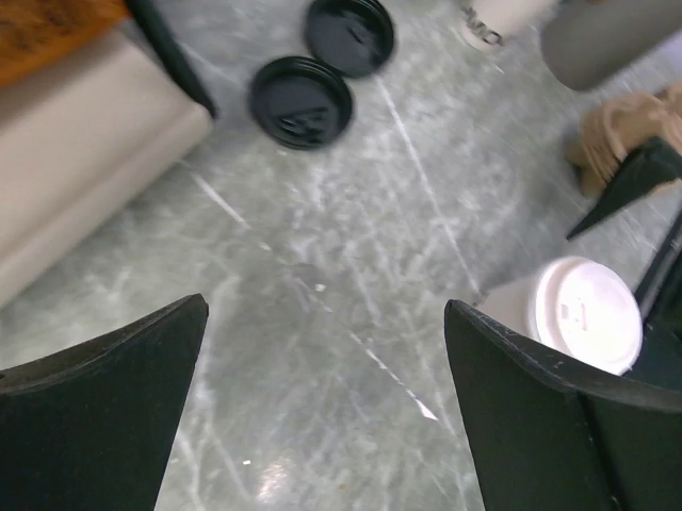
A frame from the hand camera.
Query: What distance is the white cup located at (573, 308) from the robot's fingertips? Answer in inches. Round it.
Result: Looks like 8 in.
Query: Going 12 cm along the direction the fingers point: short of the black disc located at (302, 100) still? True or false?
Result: true
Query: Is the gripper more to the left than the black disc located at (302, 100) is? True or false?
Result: false
